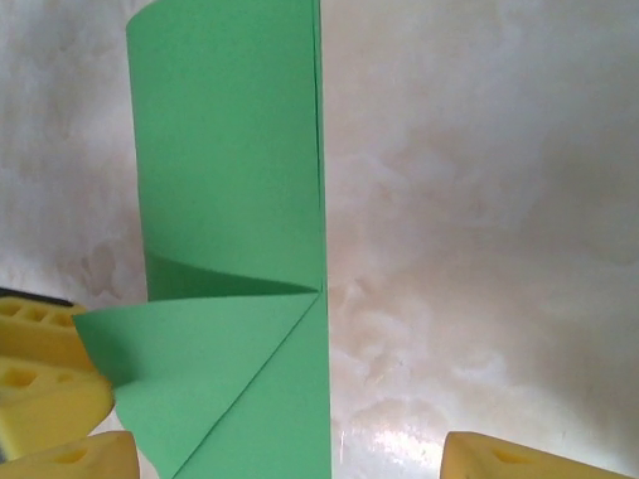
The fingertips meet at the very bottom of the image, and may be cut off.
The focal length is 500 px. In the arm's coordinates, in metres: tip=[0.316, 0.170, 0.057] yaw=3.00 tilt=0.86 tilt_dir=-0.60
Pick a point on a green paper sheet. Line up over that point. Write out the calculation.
Green paper sheet: at (216, 366)
Going straight down, the gripper lands at: (423, 395)
Error right in the image ≈ -0.076 m
Error up in the image ≈ -0.007 m (as if seen from straight overhead; perspective puts the point's pixel above the landing spot)
Image right, in the arm's axes = (cos(yaw), sin(yaw)) = (cos(3.00), sin(3.00)) = (-0.990, 0.141)
Image up, in the arm's axes = (-sin(yaw), cos(yaw)) = (-0.141, -0.990)
Move = error right × image right + error up × image up = -0.076 × (-0.990, 0.141) + (-0.007) × (-0.141, -0.990) = (0.076, -0.004) m
Target = tip + move = (0.316, 0.170) + (0.076, -0.004) = (0.392, 0.166) m
Distance to move = √(0.076² + (-0.004)²) = 0.076 m
Lined up before the move (within 0.02 m)? 0.076 ≥ 0.02, so no
